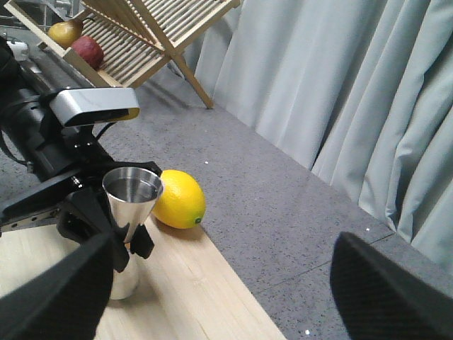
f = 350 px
(1) How big is the sideways gap from the hand to the lemon at (180, 208), and which way in cm? No need to be exact. Number only. Use signs: + is right.
Solution: -5
(2) Is the pointing axis of your fingers within 4 centimeters of the jigger at (132, 188)? Answer yes or no.
Solution: No.
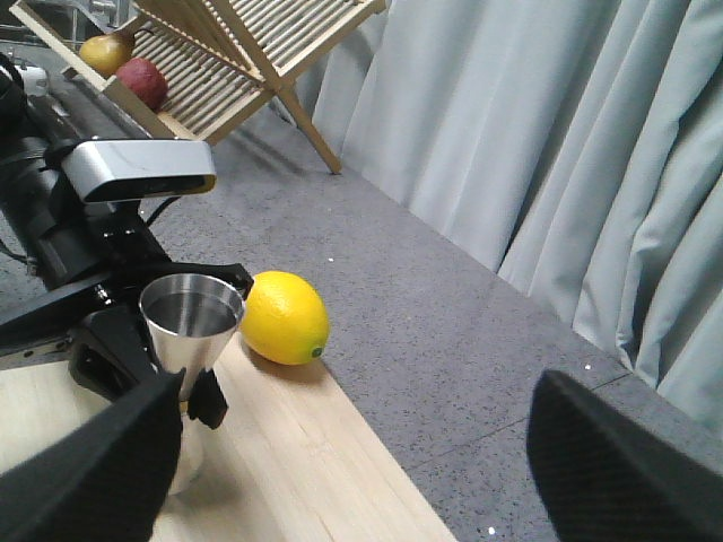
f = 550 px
(3) How big is the sideways gap from the hand to the lemon at (285, 324), and which way in cm? No need to be exact. Number only. Count right as positive.
Solution: -6
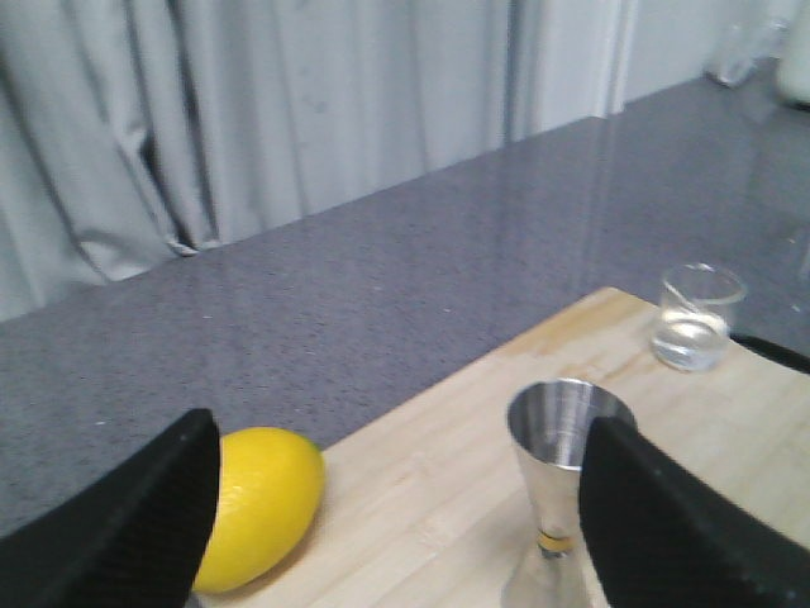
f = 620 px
(4) How big is the sideways gap from the hand to the cup at (701, 294), and which way in cm? No need to be exact. Number only. Use signs: + is right.
Solution: 20
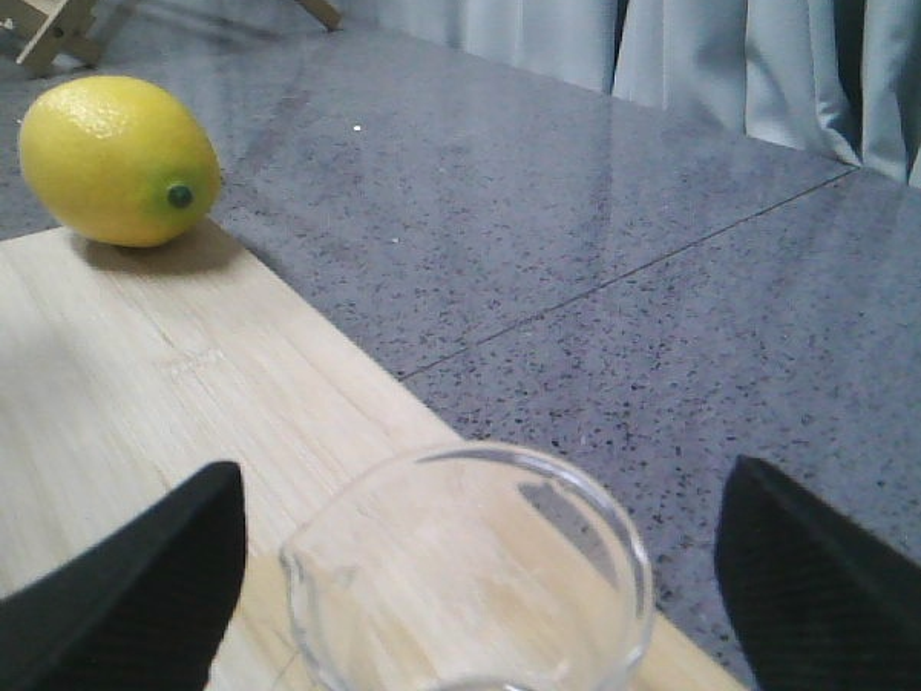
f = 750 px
(5) How big is the sideways gap from the hand to the lemon at (117, 158), and which way in cm? No need to be exact. Number only. Positive means right.
Solution: -13
